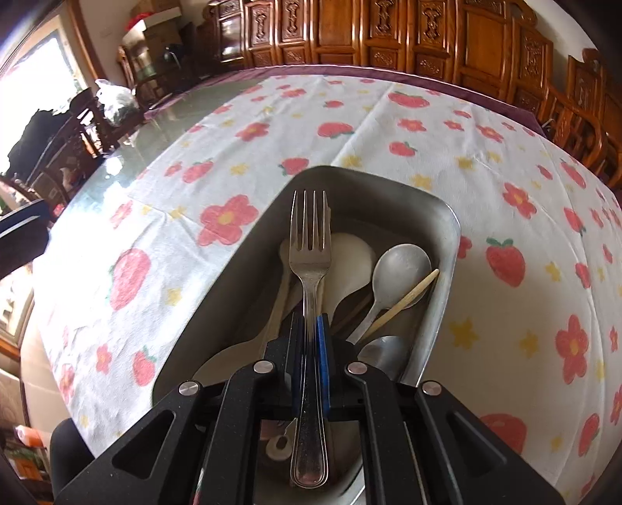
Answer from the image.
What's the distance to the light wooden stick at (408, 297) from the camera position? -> 14.9 centimeters
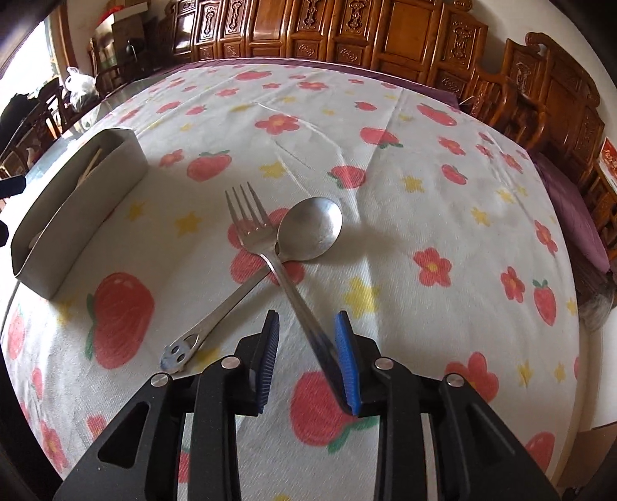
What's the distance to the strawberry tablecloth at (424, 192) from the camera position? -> 20.5 centimeters
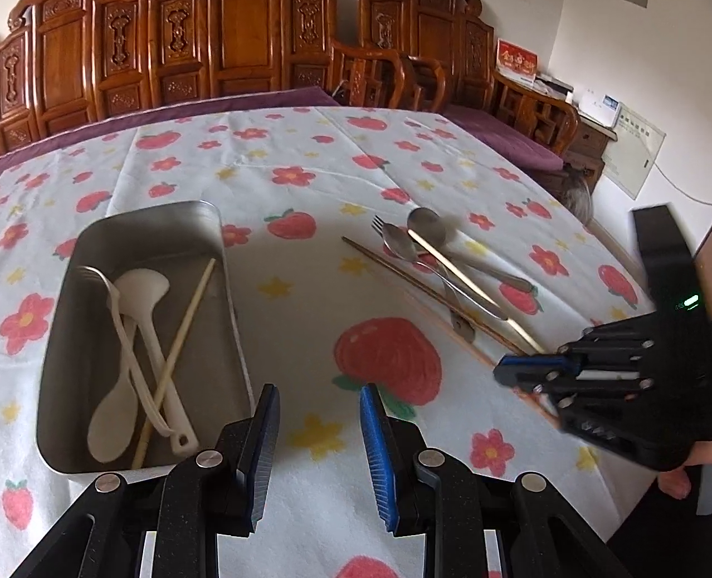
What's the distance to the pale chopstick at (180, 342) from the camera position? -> 21.0 centimeters
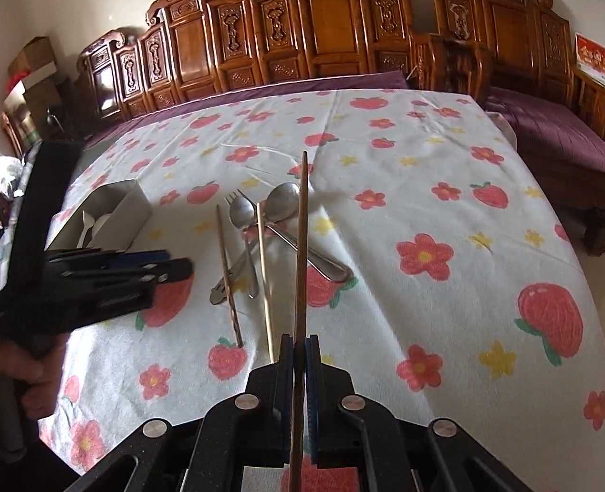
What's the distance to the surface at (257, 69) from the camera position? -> 119.9 centimeters
